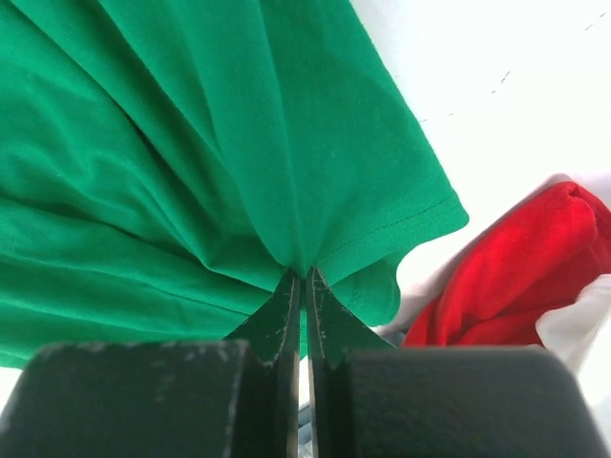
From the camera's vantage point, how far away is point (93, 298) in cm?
15.5

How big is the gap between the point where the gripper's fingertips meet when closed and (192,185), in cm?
5.8

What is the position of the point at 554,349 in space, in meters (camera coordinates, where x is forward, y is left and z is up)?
(0.183, -0.123, -0.057)

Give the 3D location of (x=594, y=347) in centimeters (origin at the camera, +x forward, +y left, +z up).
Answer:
(16.0, -12.5, -4.9)

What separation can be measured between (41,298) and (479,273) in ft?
0.695

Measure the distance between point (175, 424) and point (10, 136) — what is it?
0.137 m

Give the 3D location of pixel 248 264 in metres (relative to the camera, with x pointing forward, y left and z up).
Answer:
(0.170, 0.026, -0.014)

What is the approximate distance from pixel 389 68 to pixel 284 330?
0.371 ft

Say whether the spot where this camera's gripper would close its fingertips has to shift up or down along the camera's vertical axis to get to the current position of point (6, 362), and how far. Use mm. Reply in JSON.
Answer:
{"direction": "down", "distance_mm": 37}

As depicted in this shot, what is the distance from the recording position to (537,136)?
179 mm

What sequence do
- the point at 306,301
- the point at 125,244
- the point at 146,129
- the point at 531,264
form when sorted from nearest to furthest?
the point at 306,301
the point at 146,129
the point at 125,244
the point at 531,264

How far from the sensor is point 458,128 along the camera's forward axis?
0.168 metres

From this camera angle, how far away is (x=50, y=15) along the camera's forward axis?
105mm

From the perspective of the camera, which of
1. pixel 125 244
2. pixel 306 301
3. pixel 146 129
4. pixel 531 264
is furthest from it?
pixel 531 264

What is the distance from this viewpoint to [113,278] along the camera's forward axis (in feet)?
0.521

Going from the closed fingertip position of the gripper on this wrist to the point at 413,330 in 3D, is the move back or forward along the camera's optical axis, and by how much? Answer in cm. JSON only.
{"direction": "forward", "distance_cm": 6.3}

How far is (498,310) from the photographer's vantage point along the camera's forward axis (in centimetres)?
21.2

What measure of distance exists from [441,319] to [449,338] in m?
0.012

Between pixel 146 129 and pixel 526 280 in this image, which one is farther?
pixel 526 280

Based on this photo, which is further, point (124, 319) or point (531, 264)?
point (531, 264)

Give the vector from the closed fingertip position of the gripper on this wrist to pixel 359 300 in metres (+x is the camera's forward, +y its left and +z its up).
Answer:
(0.030, -0.027, -0.014)

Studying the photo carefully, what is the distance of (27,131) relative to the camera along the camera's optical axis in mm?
123

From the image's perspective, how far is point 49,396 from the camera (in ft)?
0.102

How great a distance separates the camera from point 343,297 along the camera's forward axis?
17.7cm

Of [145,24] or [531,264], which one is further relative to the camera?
[531,264]
